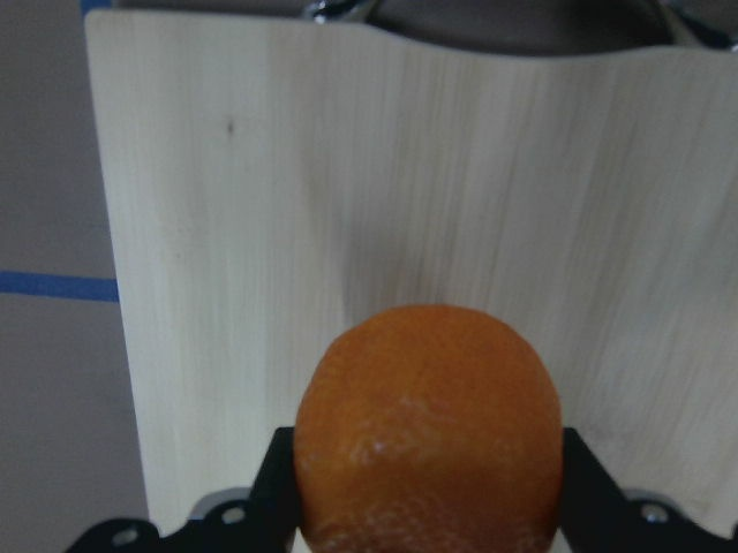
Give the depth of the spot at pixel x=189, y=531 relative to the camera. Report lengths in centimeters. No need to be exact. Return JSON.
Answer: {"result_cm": 11}
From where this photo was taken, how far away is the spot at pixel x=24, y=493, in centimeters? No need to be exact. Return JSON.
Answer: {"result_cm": 25}
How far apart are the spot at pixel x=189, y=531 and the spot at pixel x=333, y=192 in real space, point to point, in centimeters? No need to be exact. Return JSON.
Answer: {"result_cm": 10}
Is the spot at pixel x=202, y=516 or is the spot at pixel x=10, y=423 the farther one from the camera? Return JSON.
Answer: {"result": "spot at pixel x=10, y=423"}
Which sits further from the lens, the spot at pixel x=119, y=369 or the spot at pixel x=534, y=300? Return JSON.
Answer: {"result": "spot at pixel x=119, y=369"}
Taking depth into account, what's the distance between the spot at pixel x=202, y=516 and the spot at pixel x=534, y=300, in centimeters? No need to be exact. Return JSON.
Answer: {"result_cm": 12}
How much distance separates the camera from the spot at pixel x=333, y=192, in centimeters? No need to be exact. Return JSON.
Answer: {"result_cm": 17}
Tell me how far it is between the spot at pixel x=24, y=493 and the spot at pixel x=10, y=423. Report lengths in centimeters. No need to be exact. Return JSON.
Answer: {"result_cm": 4}
